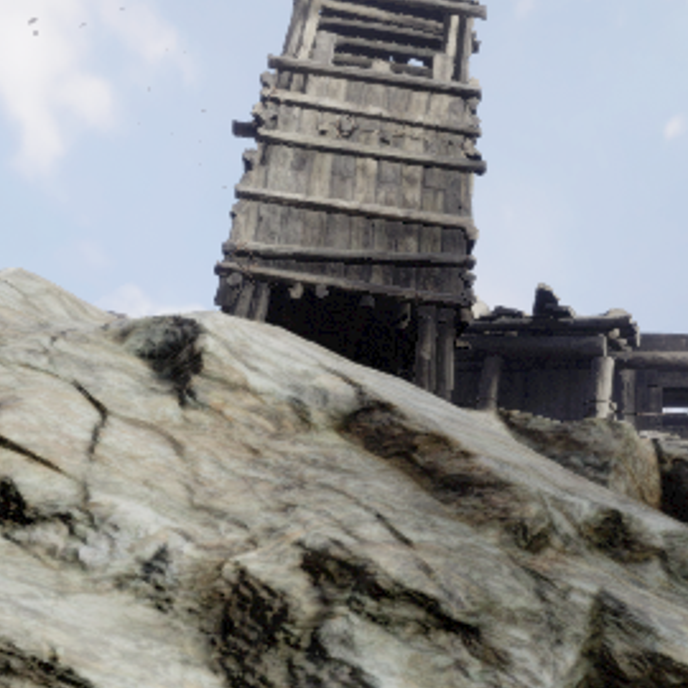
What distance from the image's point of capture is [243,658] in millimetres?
2751

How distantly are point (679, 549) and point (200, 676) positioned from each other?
8.36 ft

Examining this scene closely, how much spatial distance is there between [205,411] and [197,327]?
0.56m

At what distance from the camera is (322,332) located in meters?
14.2

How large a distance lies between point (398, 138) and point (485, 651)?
11472 millimetres

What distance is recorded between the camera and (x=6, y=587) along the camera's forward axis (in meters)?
2.50

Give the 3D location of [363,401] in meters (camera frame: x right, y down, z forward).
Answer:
(0.08, 0.32, 4.36)

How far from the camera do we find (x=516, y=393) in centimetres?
2019

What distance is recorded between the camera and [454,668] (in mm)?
2841

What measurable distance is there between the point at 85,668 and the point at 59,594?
0.39 meters

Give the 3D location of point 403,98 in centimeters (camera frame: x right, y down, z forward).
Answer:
(88, -392, 1383)

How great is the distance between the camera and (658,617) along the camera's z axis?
3.46 metres

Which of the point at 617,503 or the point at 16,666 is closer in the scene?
the point at 16,666

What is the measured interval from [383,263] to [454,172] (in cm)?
204

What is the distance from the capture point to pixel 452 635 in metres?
2.89

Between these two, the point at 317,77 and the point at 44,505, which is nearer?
the point at 44,505

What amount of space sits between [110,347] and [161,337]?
0.28 m

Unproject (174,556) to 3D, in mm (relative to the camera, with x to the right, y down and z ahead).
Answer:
(-636, 793, 2915)

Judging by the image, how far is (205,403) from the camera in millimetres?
3939

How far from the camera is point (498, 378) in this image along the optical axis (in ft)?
60.2

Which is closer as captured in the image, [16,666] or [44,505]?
[16,666]

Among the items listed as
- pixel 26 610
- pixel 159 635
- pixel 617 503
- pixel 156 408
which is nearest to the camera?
pixel 26 610

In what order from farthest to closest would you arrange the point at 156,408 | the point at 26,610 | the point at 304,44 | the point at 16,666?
the point at 304,44, the point at 156,408, the point at 26,610, the point at 16,666
